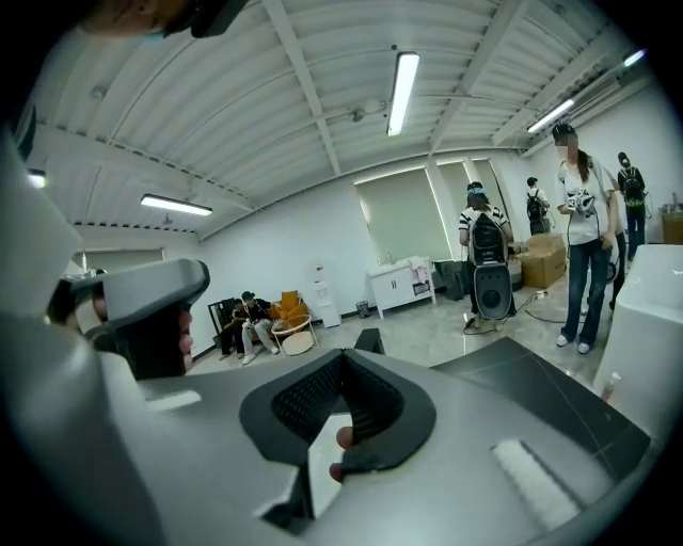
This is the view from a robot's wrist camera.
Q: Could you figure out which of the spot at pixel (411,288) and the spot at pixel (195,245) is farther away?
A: The spot at pixel (195,245).
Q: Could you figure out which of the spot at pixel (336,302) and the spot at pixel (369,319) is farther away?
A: The spot at pixel (336,302).
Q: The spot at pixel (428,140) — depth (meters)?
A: About 2.30 m.
